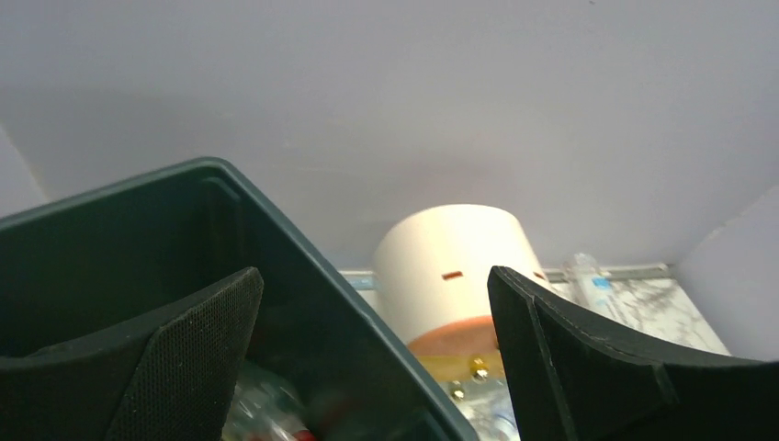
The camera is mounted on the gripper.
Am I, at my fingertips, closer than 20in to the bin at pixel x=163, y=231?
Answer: Yes
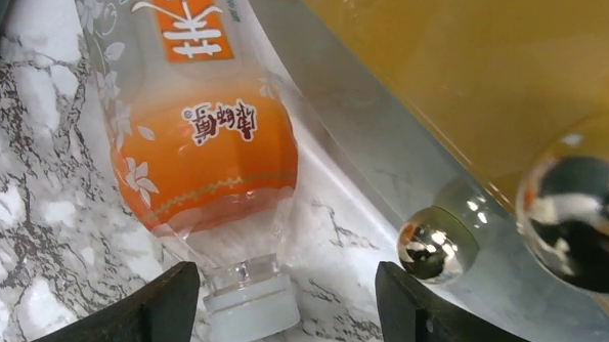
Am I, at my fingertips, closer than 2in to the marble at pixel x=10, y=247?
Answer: No
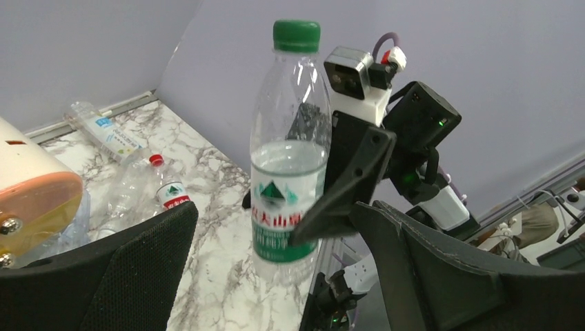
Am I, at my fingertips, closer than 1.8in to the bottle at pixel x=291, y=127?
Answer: No
